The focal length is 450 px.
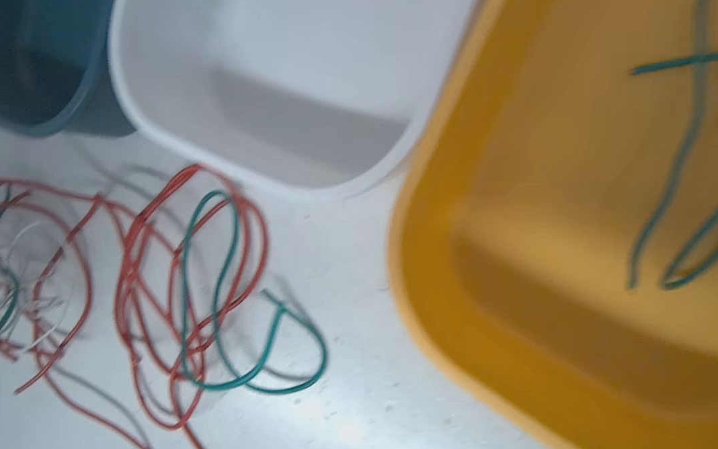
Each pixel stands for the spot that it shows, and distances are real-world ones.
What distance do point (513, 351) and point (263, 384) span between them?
0.438 ft

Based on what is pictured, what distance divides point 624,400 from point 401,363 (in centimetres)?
9.2

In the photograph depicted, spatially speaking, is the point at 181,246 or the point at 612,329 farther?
the point at 181,246

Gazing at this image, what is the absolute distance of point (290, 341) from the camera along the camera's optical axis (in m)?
0.248

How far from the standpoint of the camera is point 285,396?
24.7 centimetres

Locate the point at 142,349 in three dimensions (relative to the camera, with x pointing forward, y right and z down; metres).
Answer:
(0.281, -0.143, 0.078)

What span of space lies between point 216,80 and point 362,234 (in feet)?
0.412

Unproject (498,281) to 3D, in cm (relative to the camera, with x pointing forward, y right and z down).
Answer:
(21.9, 6.3, 2.5)

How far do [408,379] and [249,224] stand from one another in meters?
0.118

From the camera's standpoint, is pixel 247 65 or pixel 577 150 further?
pixel 247 65

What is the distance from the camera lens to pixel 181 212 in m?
0.274

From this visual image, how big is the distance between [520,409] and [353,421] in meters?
0.099

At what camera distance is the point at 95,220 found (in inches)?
11.66

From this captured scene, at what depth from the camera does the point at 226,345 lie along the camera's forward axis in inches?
10.23

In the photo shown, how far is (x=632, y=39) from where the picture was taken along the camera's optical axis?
206 mm

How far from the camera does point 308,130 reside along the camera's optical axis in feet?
0.808

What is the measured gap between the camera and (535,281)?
21.4 centimetres

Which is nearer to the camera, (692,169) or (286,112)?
(692,169)

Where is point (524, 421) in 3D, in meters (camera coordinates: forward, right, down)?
(0.158, 0.053, 0.062)

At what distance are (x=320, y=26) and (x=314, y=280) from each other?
13.0 cm

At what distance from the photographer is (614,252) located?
0.675 feet
